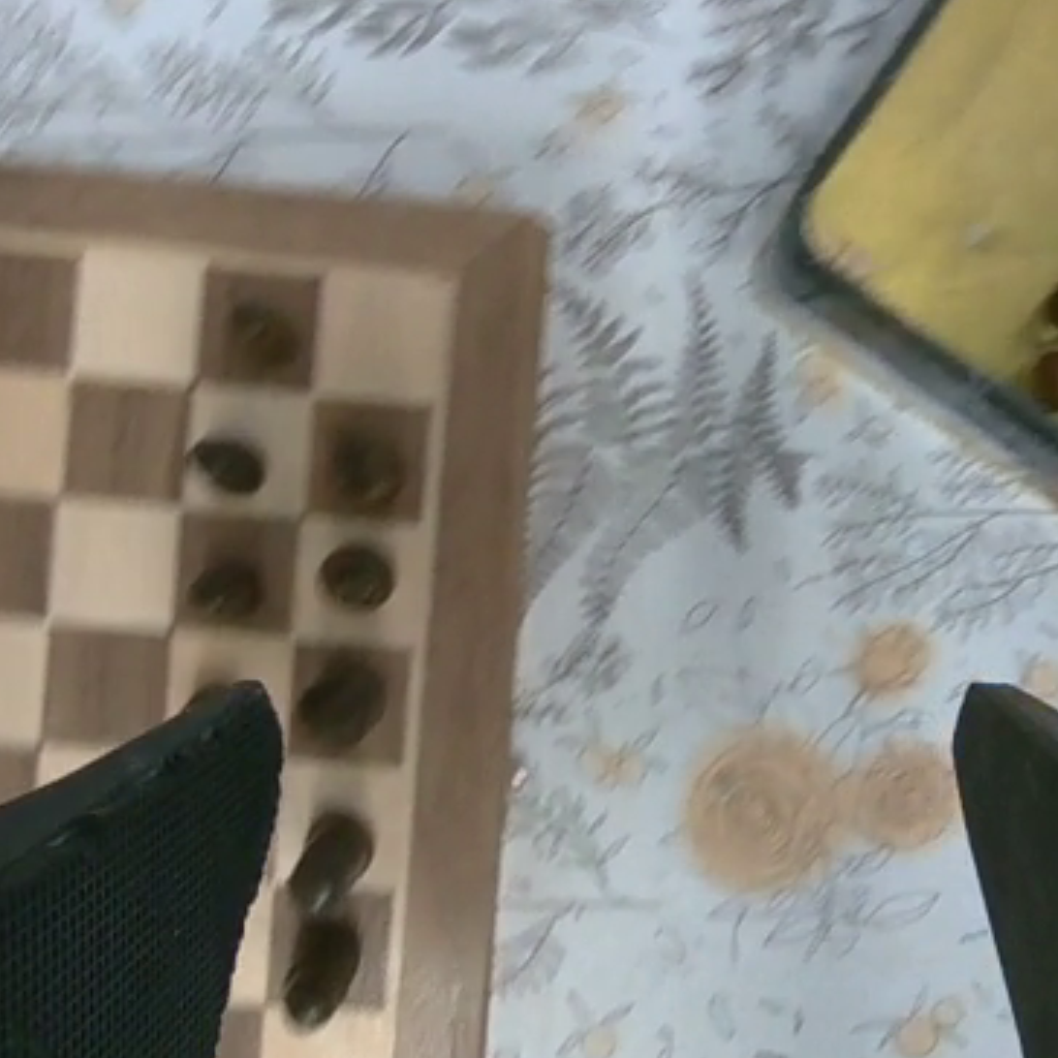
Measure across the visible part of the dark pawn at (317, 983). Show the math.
True size ≈ 2.7 cm
Edge pixels: (305, 1030), (336, 918)
Size in pixels = √((336 - 305)² + (1030 - 918)²) = 116 px
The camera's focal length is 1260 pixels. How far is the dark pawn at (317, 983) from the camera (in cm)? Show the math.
Depth = focal length × true size / size in pixels = 1260 × 2.7 / 116 = 29.3 cm
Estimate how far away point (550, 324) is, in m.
0.345
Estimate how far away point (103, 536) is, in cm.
31.0
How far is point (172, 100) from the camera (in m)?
0.338
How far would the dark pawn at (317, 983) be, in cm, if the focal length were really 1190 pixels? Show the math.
Depth = focal length × true size / size in pixels = 1190 × 2.7 / 116 = 27.7 cm
